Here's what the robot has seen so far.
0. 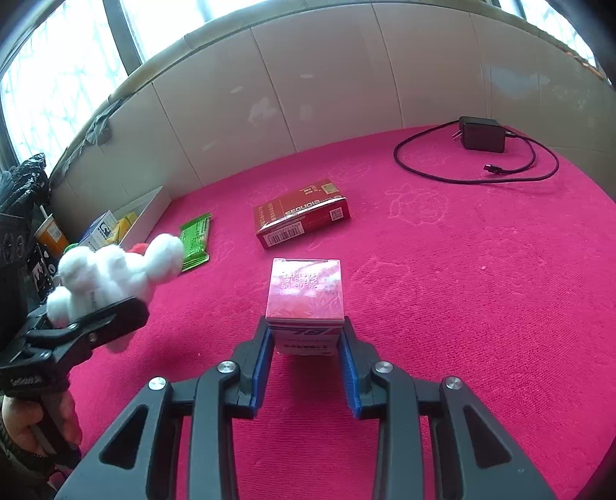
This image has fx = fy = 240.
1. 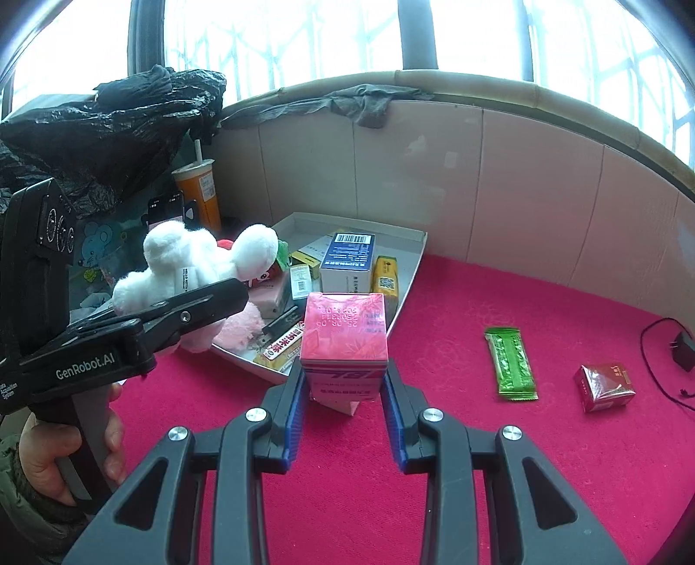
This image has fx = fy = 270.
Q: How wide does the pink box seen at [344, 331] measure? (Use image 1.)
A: 3.3 cm
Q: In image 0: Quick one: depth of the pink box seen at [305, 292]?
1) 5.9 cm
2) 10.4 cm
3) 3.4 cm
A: 2
